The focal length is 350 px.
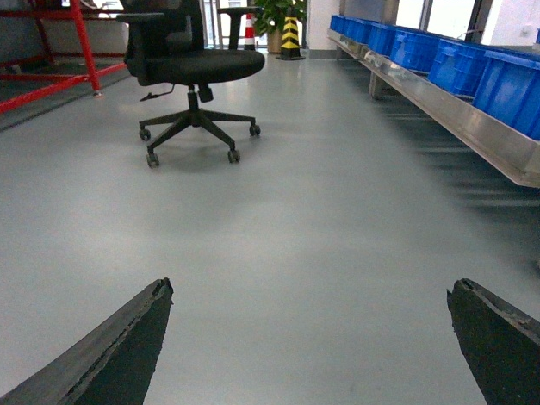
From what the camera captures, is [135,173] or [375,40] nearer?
[135,173]

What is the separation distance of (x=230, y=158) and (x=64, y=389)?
62.52 inches

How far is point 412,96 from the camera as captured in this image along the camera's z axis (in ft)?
4.822

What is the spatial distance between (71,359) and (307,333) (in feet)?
2.550

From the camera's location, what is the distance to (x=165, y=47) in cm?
167.2

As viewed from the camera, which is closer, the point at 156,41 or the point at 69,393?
the point at 69,393

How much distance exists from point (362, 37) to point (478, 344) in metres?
2.829

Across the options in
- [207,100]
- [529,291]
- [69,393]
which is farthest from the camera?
[207,100]

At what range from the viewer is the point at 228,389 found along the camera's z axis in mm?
677

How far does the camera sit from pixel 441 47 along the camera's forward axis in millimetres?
1357

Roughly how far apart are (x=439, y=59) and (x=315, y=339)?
3.968 feet

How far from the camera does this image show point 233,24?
1768mm

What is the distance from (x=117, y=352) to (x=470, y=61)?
1.397 m

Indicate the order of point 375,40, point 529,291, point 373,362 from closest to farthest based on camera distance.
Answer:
point 373,362, point 529,291, point 375,40

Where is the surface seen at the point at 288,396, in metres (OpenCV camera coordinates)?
(0.035, 0.380, 0.661)

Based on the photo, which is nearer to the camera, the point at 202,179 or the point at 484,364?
the point at 484,364

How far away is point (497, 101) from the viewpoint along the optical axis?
3.152 ft

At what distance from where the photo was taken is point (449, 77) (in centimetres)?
129.2

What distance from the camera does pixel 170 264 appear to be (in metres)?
0.999

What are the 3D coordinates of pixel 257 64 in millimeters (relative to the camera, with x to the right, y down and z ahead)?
(-59, -641, 1612)

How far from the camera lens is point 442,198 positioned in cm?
132.0

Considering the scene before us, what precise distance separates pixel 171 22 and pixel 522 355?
189.8cm

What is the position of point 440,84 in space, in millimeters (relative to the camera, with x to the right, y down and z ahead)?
(676, -470, 1357)
